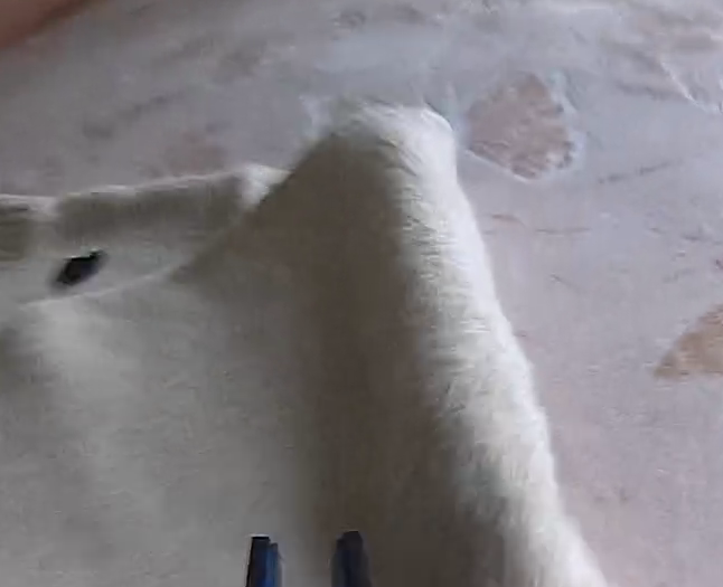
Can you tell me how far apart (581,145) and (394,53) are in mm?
136

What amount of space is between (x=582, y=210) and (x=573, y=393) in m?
0.077

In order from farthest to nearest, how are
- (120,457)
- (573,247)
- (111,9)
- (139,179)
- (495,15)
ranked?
(111,9), (495,15), (139,179), (573,247), (120,457)

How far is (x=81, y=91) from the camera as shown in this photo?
0.398 meters

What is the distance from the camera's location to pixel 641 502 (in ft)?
0.434

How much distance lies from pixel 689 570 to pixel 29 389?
18.0 centimetres

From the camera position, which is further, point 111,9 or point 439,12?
point 111,9

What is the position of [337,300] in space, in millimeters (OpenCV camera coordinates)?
(-6, 2, 179)

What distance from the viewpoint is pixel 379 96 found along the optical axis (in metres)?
0.301

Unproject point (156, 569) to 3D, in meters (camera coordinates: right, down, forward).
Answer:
(-0.044, 0.060, 0.138)

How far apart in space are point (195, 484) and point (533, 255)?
0.376 ft

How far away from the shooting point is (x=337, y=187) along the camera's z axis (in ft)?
0.653

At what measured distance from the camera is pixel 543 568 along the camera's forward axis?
0.108 meters

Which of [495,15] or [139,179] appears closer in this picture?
[139,179]

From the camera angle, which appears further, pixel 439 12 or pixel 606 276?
pixel 439 12

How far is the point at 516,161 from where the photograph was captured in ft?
0.794

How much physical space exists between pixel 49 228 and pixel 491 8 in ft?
0.917

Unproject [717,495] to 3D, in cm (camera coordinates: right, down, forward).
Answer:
(7.7, 4.0, 12.9)

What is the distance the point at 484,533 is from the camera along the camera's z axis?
0.380ft

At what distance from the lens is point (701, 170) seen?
22.3 cm

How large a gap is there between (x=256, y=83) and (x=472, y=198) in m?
0.162

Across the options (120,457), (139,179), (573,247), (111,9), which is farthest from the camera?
(111,9)

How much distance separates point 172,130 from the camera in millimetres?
314
